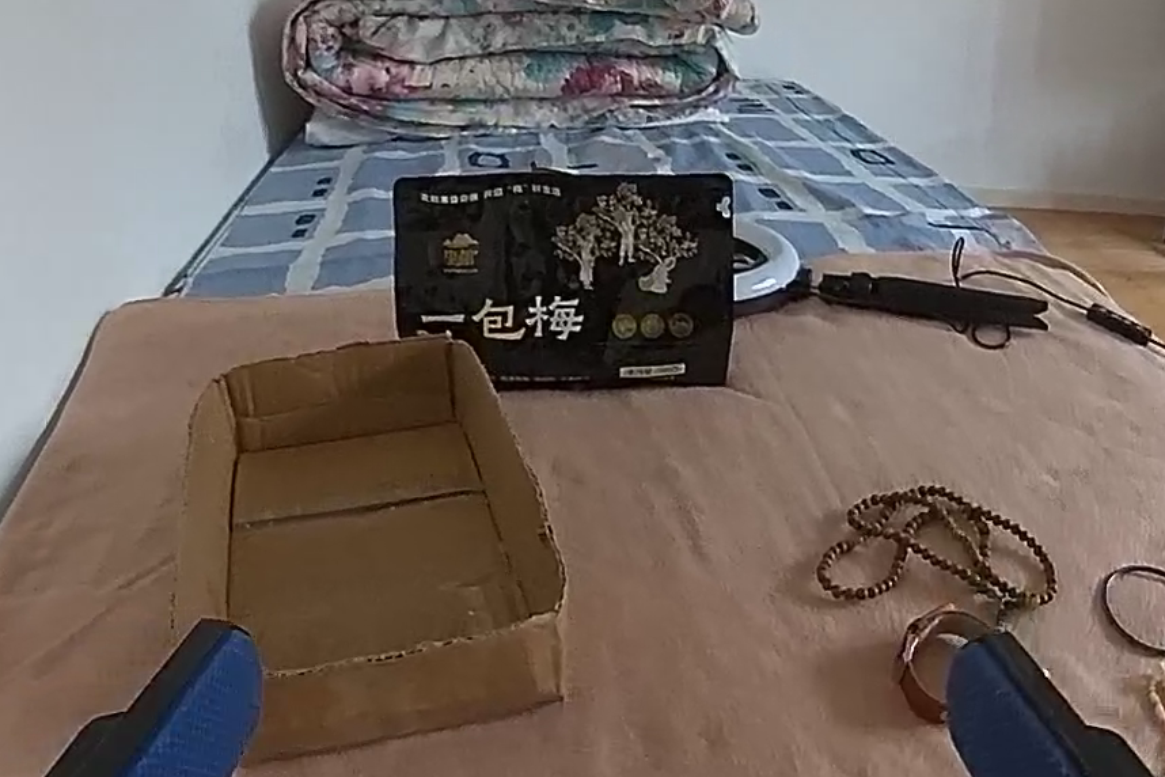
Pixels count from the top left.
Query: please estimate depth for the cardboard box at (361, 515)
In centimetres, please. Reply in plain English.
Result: The distance between the lens and the cardboard box at (361, 515) is 47.0 centimetres.
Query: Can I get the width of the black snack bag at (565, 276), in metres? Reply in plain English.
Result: Side to side, the width of the black snack bag at (565, 276) is about 0.148 metres.
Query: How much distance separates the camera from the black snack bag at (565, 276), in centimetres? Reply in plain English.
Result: In camera coordinates, the black snack bag at (565, 276) has a depth of 57.5 centimetres.
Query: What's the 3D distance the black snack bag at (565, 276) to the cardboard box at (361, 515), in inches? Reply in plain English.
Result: Measured point to point, the black snack bag at (565, 276) and the cardboard box at (361, 515) are 8.5 inches apart.
